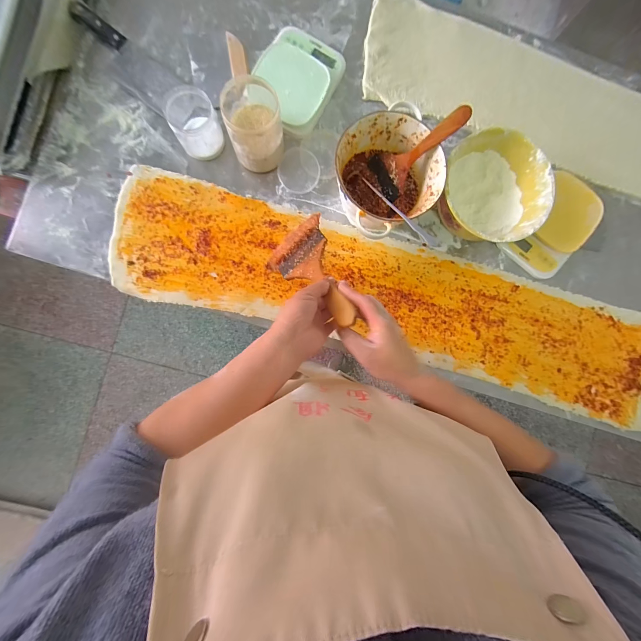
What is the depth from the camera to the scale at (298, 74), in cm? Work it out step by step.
Edges: (332, 48), (284, 129)
Real size parallel to the image plane: about 18.4 cm
Size in the image = sqrt((332 - 284)^2 + (129 - 48)^2) = 94 px
Focal length: about 280 px
Depth = focal length * real size / size in the image = 280 * 18.4 / 94 = 54.8 cm
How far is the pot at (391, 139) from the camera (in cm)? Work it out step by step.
Edges: (341, 207), (441, 147)
Real size parallel to the image plane: about 22.1 cm
Size in the image = sqrt((441 - 341)^2 + (207 - 147)^2) = 117 px
Depth = focal length * real size / size in the image = 280 * 22.1 / 117 = 52.9 cm
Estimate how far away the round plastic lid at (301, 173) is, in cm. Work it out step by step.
Edges: (299, 146), (299, 195)
Real size parallel to the image plane: about 9.8 cm
Size in the image = 195 - 146 = 49 px
Depth = focal length * real size / size in the image = 280 * 9.8 / 49 = 56.0 cm
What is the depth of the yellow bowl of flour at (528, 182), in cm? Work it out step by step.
Edges: (438, 200), (554, 200)
Real size parallel to the image plane: about 22.3 cm
Size in the image = 554 - 438 = 116 px
Depth = focal length * real size / size in the image = 280 * 22.3 / 116 = 53.8 cm
